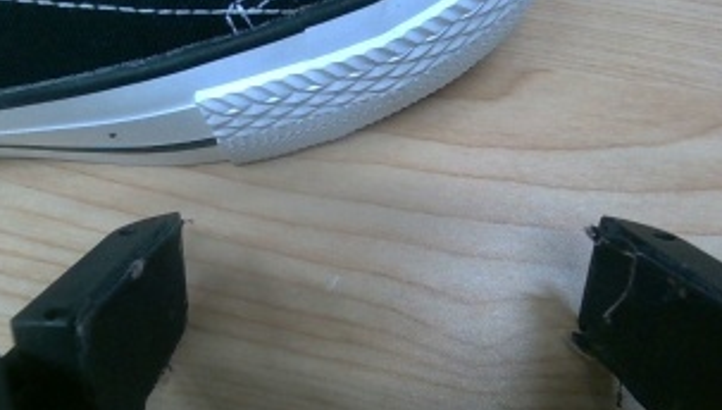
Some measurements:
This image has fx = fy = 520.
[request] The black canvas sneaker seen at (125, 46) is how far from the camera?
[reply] 9.0 cm
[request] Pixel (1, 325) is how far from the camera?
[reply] 9.9 cm
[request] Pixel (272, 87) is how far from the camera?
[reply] 9.5 cm
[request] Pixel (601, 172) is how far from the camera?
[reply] 12.4 cm
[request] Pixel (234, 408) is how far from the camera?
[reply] 9.4 cm
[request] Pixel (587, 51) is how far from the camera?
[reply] 14.4 cm
